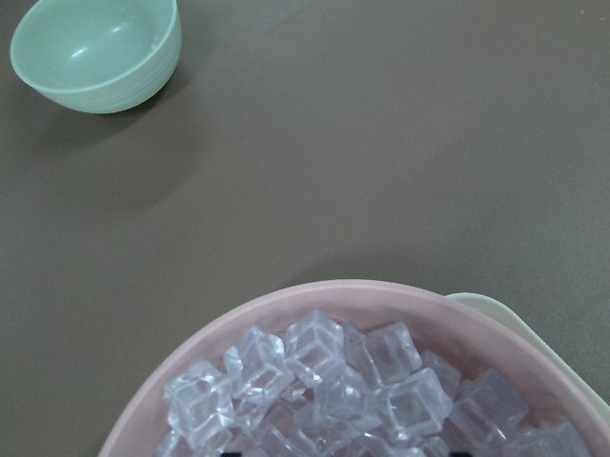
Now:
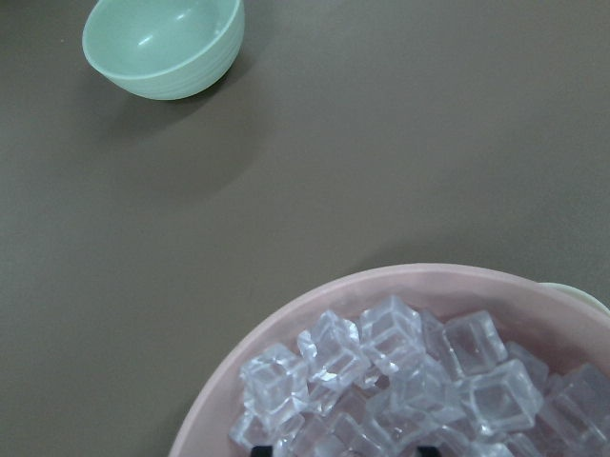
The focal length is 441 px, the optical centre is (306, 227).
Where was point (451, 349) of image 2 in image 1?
[371, 360]
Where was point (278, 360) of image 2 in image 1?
[205, 377]
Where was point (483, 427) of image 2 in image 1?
[400, 433]
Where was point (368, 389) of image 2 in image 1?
[295, 402]
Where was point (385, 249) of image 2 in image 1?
[318, 263]
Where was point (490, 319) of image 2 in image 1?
[406, 330]
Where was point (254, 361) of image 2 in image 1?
[179, 379]
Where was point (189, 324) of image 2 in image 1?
[121, 342]
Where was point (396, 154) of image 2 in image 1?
[330, 171]
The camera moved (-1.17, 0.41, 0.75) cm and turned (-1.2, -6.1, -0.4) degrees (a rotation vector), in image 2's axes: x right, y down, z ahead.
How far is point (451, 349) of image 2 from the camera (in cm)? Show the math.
In image 1: (371, 360)
Lens distortion: small
With the camera's turn undone = (371, 360) rotated by (1.2, 6.1, 0.4) degrees = (418, 353)
Disparity in x = 418 - 451 = -33 px
Pixels from centre = 418 - 306 = 112 px
Depth = (focal length × move right - pixels from centre × move ahead) / disparity = (441 × (-1.17) - 112 × 0.75) / (-33) = (-515.97 - 84) / (-33) = -599.97 / (-33) = 18.2 cm
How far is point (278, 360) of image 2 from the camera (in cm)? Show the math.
In image 1: (205, 377)
Lens distortion: small
With the camera's turn undone = (205, 377) rotated by (1.2, 6.1, 0.4) degrees = (253, 364)
Disparity in x = 253 - 278 = -25 px
Pixels from centre = 253 - 306 = -53 px
Depth = (focal length × move right - pixels from centre × move ahead) / disparity = (441 × (-1.17) - (-53) × 0.75) / (-25) = (-515.97 - (-39.75)) / (-25) = -476.22 / (-25) = 19.0 cm
